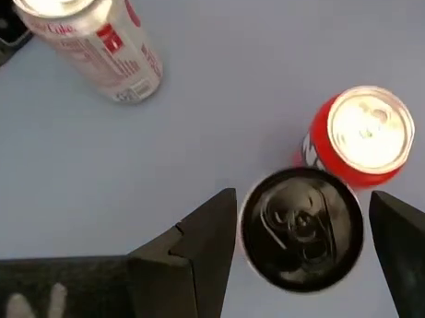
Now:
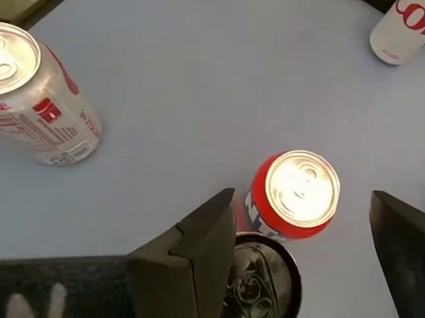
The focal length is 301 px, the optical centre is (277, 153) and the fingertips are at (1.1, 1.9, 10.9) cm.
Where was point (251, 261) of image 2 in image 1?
[308, 196]
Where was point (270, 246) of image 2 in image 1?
[330, 183]
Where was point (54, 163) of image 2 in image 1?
[120, 100]
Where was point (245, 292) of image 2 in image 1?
[299, 229]
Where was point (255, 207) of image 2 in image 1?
[314, 149]
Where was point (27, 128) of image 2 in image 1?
[92, 56]
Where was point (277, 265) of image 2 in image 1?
[336, 206]
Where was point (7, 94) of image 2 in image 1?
[73, 16]
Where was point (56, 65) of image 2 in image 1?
out of view
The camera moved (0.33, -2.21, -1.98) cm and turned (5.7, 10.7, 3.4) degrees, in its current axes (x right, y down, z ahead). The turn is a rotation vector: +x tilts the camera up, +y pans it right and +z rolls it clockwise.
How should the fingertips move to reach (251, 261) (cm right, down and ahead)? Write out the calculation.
In image 1: (308, 196)
Lens distortion: small
With the camera's turn undone = (308, 196) rotated by (-5.7, -10.7, -3.4) degrees = (255, 227)
Disparity in y = 227 - 261 = -34 px
Pixels from centre = 227 - 153 = 74 px
Depth = (focal length * move down - pixels from centre * move ahead) / disparity = (301 * (-2.21) - 74 * (-1.98)) / (-34) = (-665.21 - (-146.52)) / (-34) = -518.69 / (-34) = 15.3 cm
Right of the camera = (x - centre x) * depth / focal length = (251 - 277) * 15.3 / 301 = -1.3 cm
Down from the camera = (y - centre y) * depth / focal length = (261 - 153) * 15.3 / 301 = 5.5 cm
From the fingertips = (right, down, depth) - fingertips = (-1.3, 5.5, 15.3) - (1.1, 1.9, 10.9) = (-2.4, 3.6, 4.4) cm
Would closing now pinch that exact spot? no
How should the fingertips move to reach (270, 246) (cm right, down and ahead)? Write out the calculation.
In image 1: (330, 183)
Lens distortion: small
With the camera's turn undone = (330, 183) rotated by (-5.7, -10.7, -3.4) degrees = (276, 211)
Disparity in y = 211 - 246 = -35 px
Pixels from centre = 211 - 153 = 58 px
Depth = (focal length * move down - pixels from centre * move ahead) / disparity = (301 * (-2.21) - 58 * (-1.98)) / (-35) = (-665.21 - (-114.84)) / (-35) = -550.37 / (-35) = 15.7 cm
Right of the camera = (x - centre x) * depth / focal length = (270 - 277) * 15.7 / 301 = -0.4 cm
Down from the camera = (y - centre y) * depth / focal length = (246 - 153) * 15.7 / 301 = 4.9 cm
From the fingertips = (right, down, depth) - fingertips = (-0.4, 4.9, 15.7) - (1.1, 1.9, 10.9) = (-1.5, 3.0, 4.8) cm
Would closing now pinch that exact spot? no
